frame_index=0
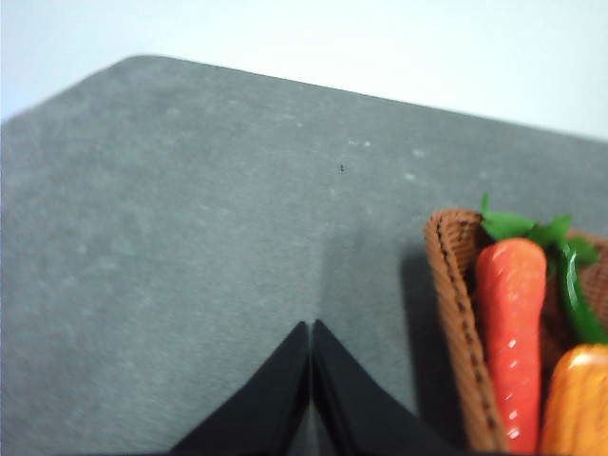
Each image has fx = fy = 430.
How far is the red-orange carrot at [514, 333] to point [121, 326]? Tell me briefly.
Roughly 8.9 in in a straight line.
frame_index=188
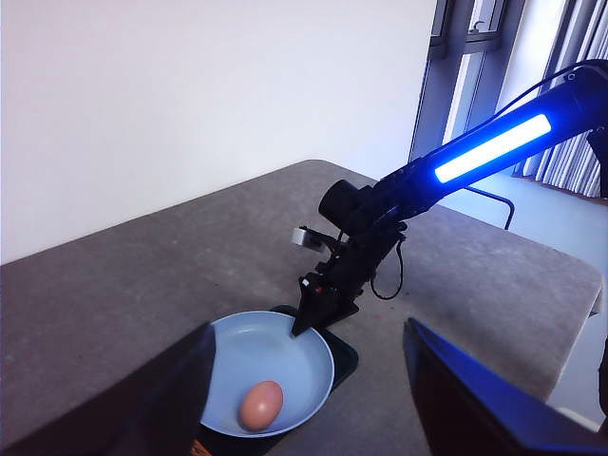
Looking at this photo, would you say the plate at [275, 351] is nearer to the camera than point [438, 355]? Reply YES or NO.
NO.
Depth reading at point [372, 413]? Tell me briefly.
Close to 21.4 in.
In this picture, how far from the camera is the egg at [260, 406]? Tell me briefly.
About 19.8 in from the camera.
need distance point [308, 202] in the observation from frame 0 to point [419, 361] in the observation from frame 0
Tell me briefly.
Best guess: 7.4 in.
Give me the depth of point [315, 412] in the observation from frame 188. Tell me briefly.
20.1 in.
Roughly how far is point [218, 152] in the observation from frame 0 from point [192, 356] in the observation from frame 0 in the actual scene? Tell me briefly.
10.4 in
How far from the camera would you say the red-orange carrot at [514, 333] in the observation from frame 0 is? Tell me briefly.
9.4 in.
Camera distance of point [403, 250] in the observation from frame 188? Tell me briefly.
35.1 in.
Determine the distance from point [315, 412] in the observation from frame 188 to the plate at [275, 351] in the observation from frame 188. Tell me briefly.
Roughly 4.9 in in a straight line.
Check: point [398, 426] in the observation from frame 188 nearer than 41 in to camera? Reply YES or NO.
YES.
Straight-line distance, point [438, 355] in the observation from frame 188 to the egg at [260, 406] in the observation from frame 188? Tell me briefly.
The distance is about 17.7 in.
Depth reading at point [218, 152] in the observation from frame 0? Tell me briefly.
Depth: 18.2 in.
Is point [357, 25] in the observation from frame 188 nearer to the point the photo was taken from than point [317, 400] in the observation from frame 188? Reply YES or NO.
NO.
